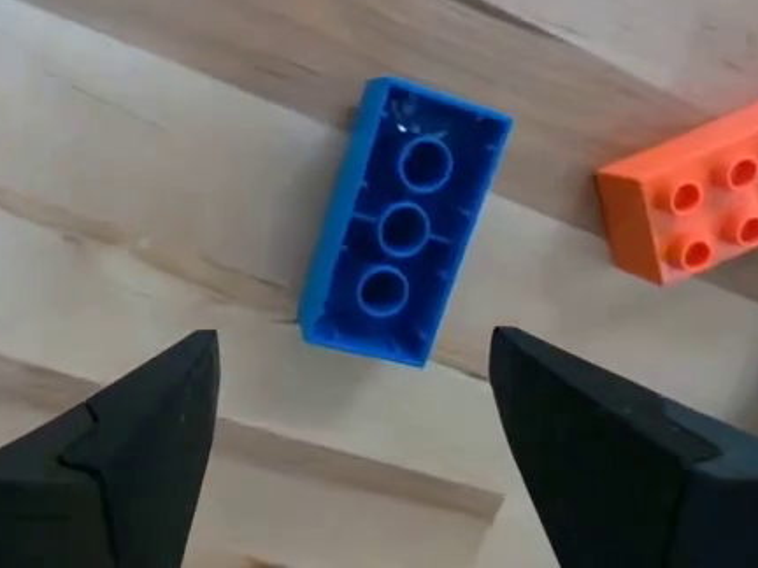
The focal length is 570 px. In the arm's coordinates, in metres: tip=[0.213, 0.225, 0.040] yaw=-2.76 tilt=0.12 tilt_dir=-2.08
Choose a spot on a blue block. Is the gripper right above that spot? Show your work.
Blue block: at (404, 251)
Spot straight below the gripper: (340, 293)
Offset right in the image ≈ 0.015 m
Offset up in the image ≈ 0.010 m
Image right, in the arm's axes = (cos(yaw), sin(yaw)) = (cos(-2.76), sin(-2.76)) = (-0.928, -0.372)
Image up, in the arm's axes = (-sin(yaw), cos(yaw)) = (0.372, -0.928)
Move = offset right × image right + offset up × image up = 0.015 × (-0.928, -0.372) + 0.010 × (0.372, -0.928) = (-0.010, -0.015) m
Target = tip + move = (0.213, 0.225) + (-0.010, -0.015) = (0.203, 0.210) m
Length of the move = √((-0.010)² + (-0.015)²) = 0.018 m
Lined up (within 0.02 m)? 0.018 < 0.02, so yes
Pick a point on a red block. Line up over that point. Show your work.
Red block: at (743, 183)
Spot straight below the gripper: (340, 293)
Offset right in the image ≈ 0.108 m
Offset up in the image ≈ 0.026 m
Image right, in the arm's axes = (cos(yaw), sin(yaw)) = (cos(-2.76), sin(-2.76)) = (-0.928, -0.372)
Image up, in the arm's axes = (-sin(yaw), cos(yaw)) = (0.372, -0.928)
Move = offset right × image right + offset up × image up = 0.108 × (-0.928, -0.372) + 0.026 × (0.372, -0.928) = (-0.091, -0.064) m
Target = tip + move = (0.213, 0.225) + (-0.091, -0.064) = (0.122, 0.161) m
Length of the move = √((-0.091)² + (-0.064)²) = 0.111 m
Lined up before the move (within 0.02 m)? 0.111 ≥ 0.02, so no
